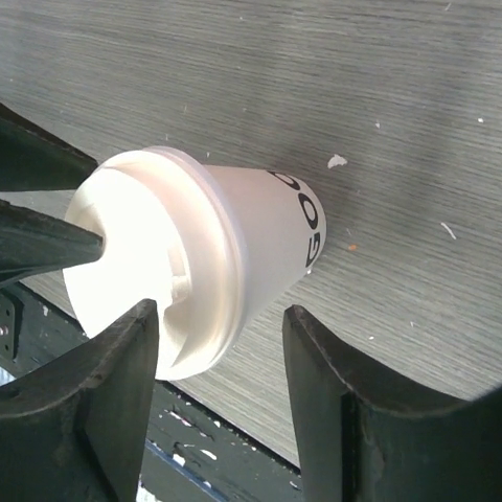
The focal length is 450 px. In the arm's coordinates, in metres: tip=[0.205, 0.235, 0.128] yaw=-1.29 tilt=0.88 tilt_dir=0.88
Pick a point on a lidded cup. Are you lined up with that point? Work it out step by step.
Lidded cup: pixel (241, 241)
Spot straight below the gripper: (236, 304)
Gap right in the picture ≈ 0.000 m
Gap up in the picture ≈ 0.022 m
Picture right, in the arm's axes = (cos(yaw), sin(yaw)) = (cos(-1.29), sin(-1.29)) = (0.277, -0.961)
Picture up, in the arm's axes = (-sin(yaw), cos(yaw)) = (0.961, 0.277)
Move = gap right × picture right + gap up × picture up = 0.000 × (0.277, -0.961) + 0.022 × (0.961, 0.277) = (0.021, 0.006) m
New position = tip + move = (0.205, 0.235) + (0.021, 0.006) = (0.226, 0.241) m
Length of the move = √(0.021² + 0.006²) = 0.022 m
Lined up (within 0.02 m)? 0.022 ≥ 0.02, so no
